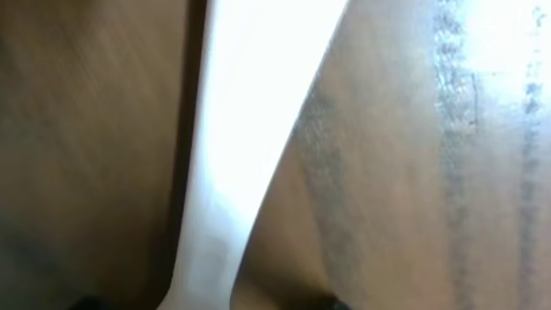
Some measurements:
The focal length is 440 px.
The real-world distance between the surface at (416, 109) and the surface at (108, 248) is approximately 2.5 inches.
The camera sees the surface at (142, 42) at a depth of 2.7 inches.
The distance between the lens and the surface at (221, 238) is 3.1 inches.
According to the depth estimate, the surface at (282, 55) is 2.7 inches from the camera.
